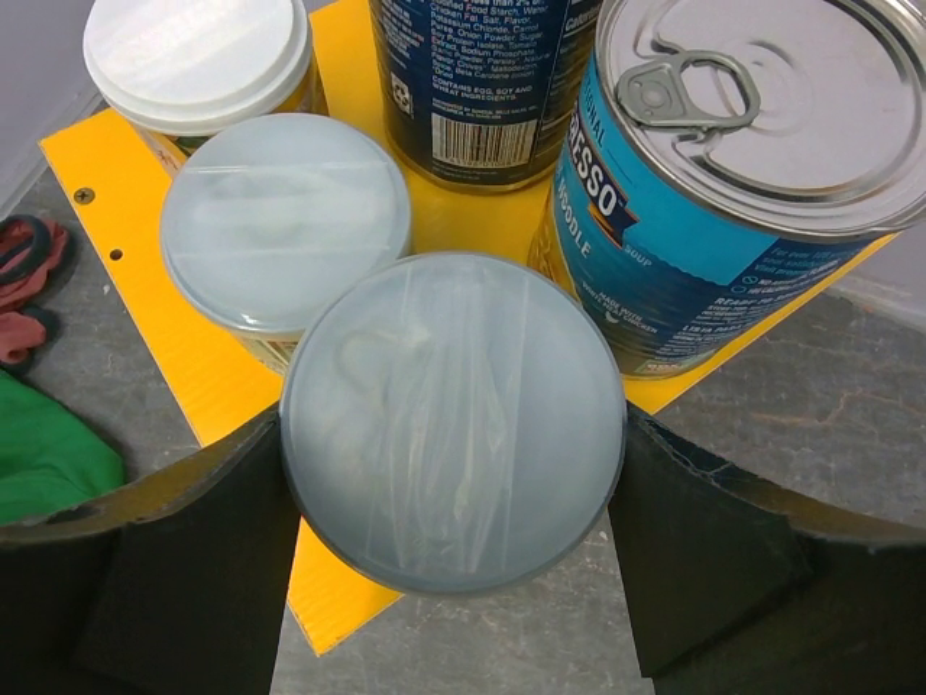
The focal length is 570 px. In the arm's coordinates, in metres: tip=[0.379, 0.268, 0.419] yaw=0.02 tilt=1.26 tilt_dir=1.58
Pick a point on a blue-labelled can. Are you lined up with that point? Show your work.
Blue-labelled can: pixel (744, 145)
Spot straight below the gripper: (456, 412)
Error right in the image ≈ 0.060 m
Error up in the image ≈ 0.044 m
Image right, in the arm's axes = (cos(yaw), sin(yaw)) = (cos(0.02), sin(0.02)) = (1.000, 0.020)
Image up, in the arm's axes = (-sin(yaw), cos(yaw)) = (-0.020, 1.000)
Move = error right × image right + error up × image up = 0.060 × (1.000, 0.020) + 0.044 × (-0.020, 1.000) = (0.059, 0.045) m
Target = tip + move = (0.379, 0.268) + (0.059, 0.045) = (0.438, 0.313) m
Length of the move = √(0.059² + 0.045²) = 0.074 m
Lined up (within 0.02 m)? 0.074 ≥ 0.02, so no
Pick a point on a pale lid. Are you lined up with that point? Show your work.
Pale lid: pixel (291, 203)
Spot straight below the gripper: (456, 412)
Error right in the image ≈ -0.045 m
Error up in the image ≈ 0.053 m
Image right, in the arm's axes = (cos(yaw), sin(yaw)) = (cos(0.02), sin(0.02)) = (1.000, 0.020)
Image up, in the arm's axes = (-sin(yaw), cos(yaw)) = (-0.020, 1.000)
Move = error right × image right + error up × image up = -0.045 × (1.000, 0.020) + 0.053 × (-0.020, 1.000) = (-0.046, 0.052) m
Target = tip + move = (0.379, 0.268) + (-0.046, 0.052) = (0.333, 0.320) m
Length of the move = √((-0.046)² + 0.052²) = 0.069 m
Lined up (within 0.02 m)? 0.069 ≥ 0.02, so no
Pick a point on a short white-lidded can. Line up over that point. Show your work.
Short white-lidded can: pixel (188, 68)
Spot straight below the gripper: (456, 412)
Error right in the image ≈ -0.078 m
Error up in the image ≈ 0.095 m
Image right, in the arm's axes = (cos(yaw), sin(yaw)) = (cos(0.02), sin(0.02)) = (1.000, 0.020)
Image up, in the arm's axes = (-sin(yaw), cos(yaw)) = (-0.020, 1.000)
Move = error right × image right + error up × image up = -0.078 × (1.000, 0.020) + 0.095 × (-0.020, 1.000) = (-0.080, 0.093) m
Target = tip + move = (0.379, 0.268) + (-0.080, 0.093) = (0.299, 0.361) m
Length of the move = √((-0.080)² + 0.093²) = 0.123 m
Lined up already (within 0.02 m)? 0.123 ≥ 0.02, so no
